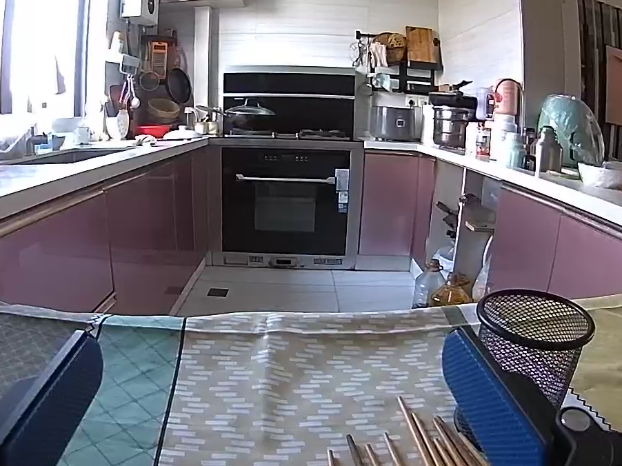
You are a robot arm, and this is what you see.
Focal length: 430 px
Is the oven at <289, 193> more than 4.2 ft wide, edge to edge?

no

